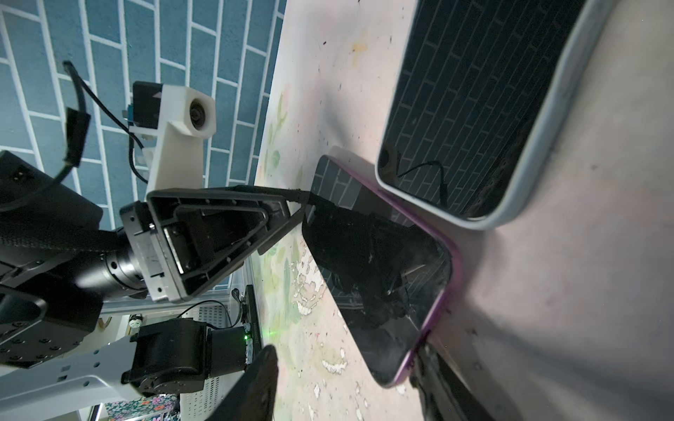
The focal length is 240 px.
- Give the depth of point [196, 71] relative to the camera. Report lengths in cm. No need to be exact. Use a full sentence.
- In camera coordinates, point [196, 71] has a depth of 41 centimeters.
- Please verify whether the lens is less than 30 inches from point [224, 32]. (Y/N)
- Y.
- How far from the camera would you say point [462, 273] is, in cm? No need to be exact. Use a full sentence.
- Point [462, 273] lies at roughly 10 centimeters from the camera.
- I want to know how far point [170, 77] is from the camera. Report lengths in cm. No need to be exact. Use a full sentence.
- Point [170, 77] lies at roughly 40 centimeters from the camera.
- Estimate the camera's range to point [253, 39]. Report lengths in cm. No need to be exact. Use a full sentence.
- Seen from the camera, point [253, 39] lies at a depth of 42 centimeters.
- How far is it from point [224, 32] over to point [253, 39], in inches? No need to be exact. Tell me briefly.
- Straight-line distance, point [224, 32] to point [253, 39]: 2 inches.
